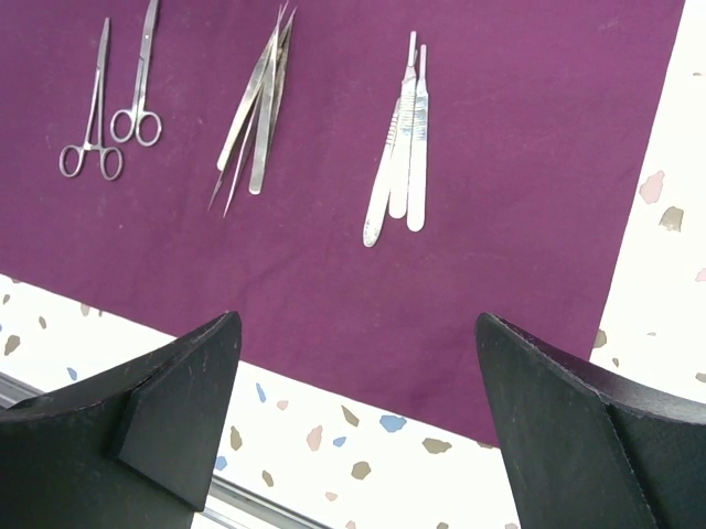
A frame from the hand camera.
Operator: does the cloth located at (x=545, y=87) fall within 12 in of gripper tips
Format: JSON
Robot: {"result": true}
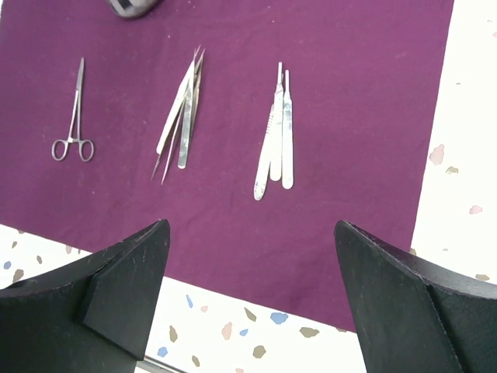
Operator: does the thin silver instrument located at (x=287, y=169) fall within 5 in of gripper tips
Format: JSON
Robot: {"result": false}
